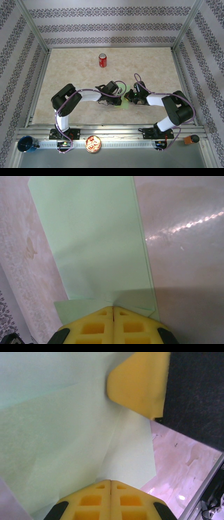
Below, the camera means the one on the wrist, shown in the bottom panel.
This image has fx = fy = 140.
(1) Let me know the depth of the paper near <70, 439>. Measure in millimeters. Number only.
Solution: 76
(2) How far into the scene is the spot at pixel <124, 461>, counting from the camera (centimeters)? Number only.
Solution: 10.4
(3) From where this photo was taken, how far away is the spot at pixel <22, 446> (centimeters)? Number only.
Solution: 6.3
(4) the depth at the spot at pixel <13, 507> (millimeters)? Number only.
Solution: 66
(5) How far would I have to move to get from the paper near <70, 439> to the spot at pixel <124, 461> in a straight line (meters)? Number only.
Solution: 0.047
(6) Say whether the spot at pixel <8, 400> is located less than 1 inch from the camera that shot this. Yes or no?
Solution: No
